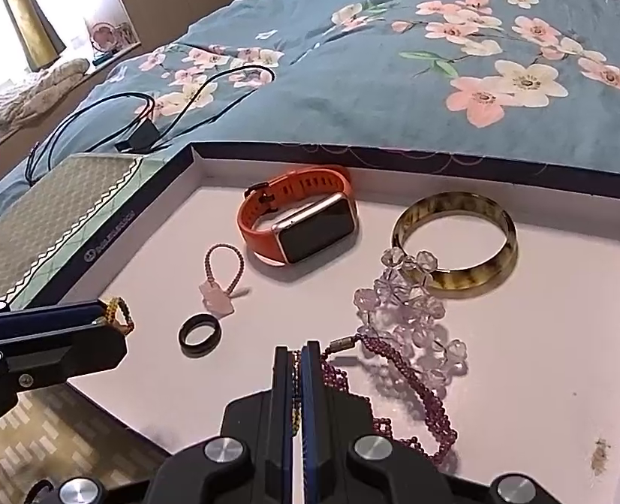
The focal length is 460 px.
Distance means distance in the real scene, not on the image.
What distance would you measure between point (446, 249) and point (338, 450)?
15.8 centimetres

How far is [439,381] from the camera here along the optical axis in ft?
0.549

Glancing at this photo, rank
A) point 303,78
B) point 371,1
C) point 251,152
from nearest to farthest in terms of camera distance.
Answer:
point 251,152 → point 303,78 → point 371,1

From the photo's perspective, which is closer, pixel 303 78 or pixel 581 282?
pixel 581 282

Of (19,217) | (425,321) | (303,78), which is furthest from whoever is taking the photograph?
(303,78)

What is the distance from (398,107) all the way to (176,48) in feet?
2.641

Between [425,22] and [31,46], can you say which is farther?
[31,46]

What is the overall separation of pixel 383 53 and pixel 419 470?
0.546 meters

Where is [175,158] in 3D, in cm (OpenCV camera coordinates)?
(-9.6, -6.6, 31.4)

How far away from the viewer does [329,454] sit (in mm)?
79

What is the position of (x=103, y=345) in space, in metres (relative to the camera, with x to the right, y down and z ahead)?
(-0.073, 0.034, 0.150)

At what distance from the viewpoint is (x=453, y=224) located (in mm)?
234

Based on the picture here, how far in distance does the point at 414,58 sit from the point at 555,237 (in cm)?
37.0

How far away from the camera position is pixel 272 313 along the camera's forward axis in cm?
22.4

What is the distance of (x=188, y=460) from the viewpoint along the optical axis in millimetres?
76

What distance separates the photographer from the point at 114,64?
2.168m

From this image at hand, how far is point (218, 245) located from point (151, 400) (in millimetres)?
103

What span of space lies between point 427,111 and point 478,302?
11.77 inches

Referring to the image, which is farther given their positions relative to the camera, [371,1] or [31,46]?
[31,46]

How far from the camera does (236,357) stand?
0.210 meters

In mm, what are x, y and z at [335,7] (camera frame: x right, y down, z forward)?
(58, -509, 865)

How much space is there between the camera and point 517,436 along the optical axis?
14.8 cm

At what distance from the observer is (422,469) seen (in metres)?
0.074
